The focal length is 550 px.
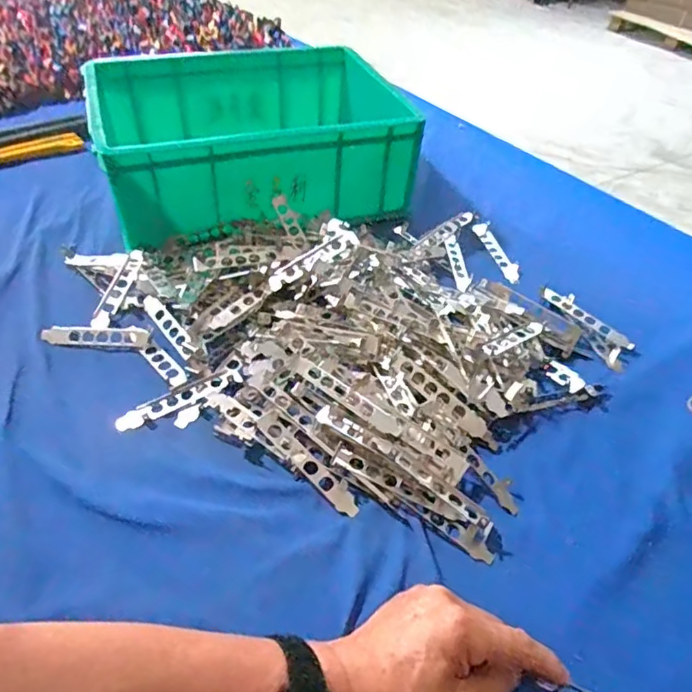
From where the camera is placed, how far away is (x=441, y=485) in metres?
0.462

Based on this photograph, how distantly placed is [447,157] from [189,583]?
2.659 ft

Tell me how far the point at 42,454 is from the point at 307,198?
43.9 cm

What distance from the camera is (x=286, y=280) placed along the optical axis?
62.7 cm

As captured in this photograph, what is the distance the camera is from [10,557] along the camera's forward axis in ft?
1.375

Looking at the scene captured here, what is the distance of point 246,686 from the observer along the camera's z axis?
11.02 inches

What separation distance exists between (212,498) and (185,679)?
0.678 ft

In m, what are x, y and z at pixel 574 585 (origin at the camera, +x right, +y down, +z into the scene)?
(0.176, 0.185, 0.426)

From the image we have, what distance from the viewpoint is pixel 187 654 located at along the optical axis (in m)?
0.275

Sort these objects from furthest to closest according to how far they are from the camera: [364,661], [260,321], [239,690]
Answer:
[260,321] > [364,661] > [239,690]

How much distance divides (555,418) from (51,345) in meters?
0.526

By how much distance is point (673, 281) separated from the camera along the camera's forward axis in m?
0.744

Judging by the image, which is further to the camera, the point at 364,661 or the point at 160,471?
the point at 160,471

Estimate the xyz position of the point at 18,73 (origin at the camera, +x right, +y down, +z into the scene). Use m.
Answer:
(-0.626, -0.521, 1.053)

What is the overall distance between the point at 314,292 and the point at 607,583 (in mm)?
403

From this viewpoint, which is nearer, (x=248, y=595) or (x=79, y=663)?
(x=79, y=663)

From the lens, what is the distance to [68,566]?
1.382 feet

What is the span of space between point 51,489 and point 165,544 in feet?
0.374

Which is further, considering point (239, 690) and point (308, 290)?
point (308, 290)

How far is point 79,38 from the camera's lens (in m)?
1.216

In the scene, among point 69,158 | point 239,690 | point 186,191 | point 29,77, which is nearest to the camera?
point 239,690

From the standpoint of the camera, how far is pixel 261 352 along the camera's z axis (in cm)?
57.2

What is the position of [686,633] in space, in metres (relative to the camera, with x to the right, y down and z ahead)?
(0.247, 0.209, 0.401)
